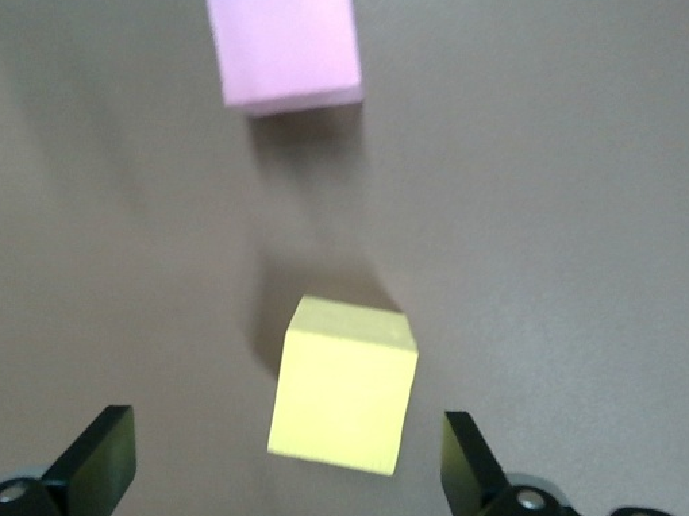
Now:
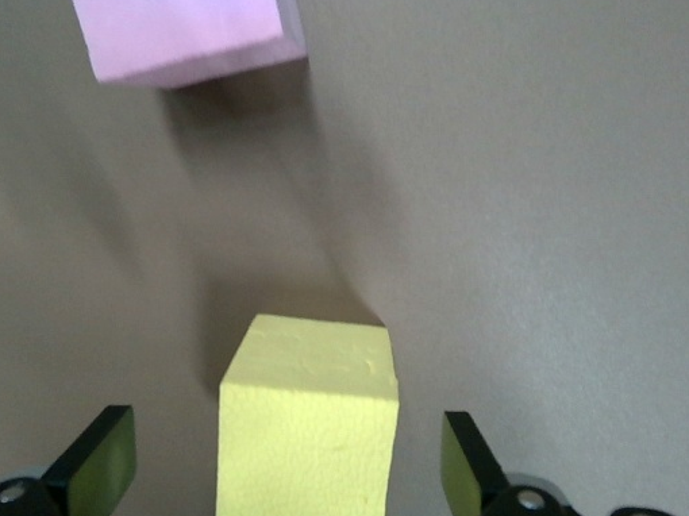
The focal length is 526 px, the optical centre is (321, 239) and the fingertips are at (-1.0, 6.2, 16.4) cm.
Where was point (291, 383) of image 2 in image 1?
[337, 335]
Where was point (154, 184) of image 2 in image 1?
[232, 188]
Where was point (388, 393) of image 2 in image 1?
[410, 348]
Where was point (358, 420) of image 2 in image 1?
[386, 366]
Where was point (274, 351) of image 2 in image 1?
[321, 319]
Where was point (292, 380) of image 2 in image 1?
[338, 334]
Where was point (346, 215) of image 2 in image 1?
[379, 224]
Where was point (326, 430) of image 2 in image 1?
[361, 371]
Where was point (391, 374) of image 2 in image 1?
[410, 340]
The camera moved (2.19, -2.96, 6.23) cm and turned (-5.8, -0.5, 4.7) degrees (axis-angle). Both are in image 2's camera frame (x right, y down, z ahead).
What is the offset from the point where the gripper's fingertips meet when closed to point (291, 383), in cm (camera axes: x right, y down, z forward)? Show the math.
Match in image 1: (337, 335)
Lens distortion: small
Corrected for the turn = (337, 335) rotated by (5.8, 0.5, -4.7) degrees = (347, 279)
Disparity in y = 279 − 383 = -104 px
Pixels from centre = 279 − 239 = 40 px
Depth = (focal length × move down − pixels from centre × move ahead) ÷ disparity = (526 × (-2.96) − 40 × 6.23) ÷ (-104) = (-1556.96 − 249.2) ÷ (-104) = -1806.16 ÷ (-104) = 17.4 cm
Right of the camera = (x − centre x) × depth ÷ focal length = (291 − 321) × 17.4 ÷ 526 = -1.0 cm
Down from the camera = (y − centre y) × depth ÷ focal length = (383 − 239) × 17.4 ÷ 526 = 4.8 cm
From the fingertips = (right, down, depth) − fingertips = (-1.0, 4.8, 17.4) − (-1.0, 6.2, 16.4) = (0.0, -1.4, 1.0) cm
Is that point where the fingertips would close? maybe
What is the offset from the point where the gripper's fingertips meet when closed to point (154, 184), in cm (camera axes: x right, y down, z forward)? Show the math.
Match in image 1: (232, 188)
Lens distortion: small
Corrected for the turn = (232, 188) rotated by (5.8, 0.5, -4.7) degrees = (229, 141)
Disparity in x = 229 − 154 = 75 px
Pixels from centre = 229 − 321 = -92 px
Depth = (focal length × move right − pixels from centre × move ahead) ÷ disparity = (526 × 2.19 − (-92) × 6.23) ÷ 75 = (1151.94 − (-573.16)) ÷ 75 = 1725.1 ÷ 75 = 23.0 cm
Right of the camera = (x − centre x) × depth ÷ focal length = (154 − 321) × 23.0 ÷ 526 = -7.3 cm
Down from the camera = (y − centre y) × depth ÷ focal length = (184 − 239) × 23.0 ÷ 526 = -2.4 cm
From the fingertips = (right, down, depth) − fingertips = (-7.3, -2.4, 23.0) − (-1.0, 6.2, 16.4) = (-6.3, -8.6, 6.6) cm
Is that point where the fingertips would close? no
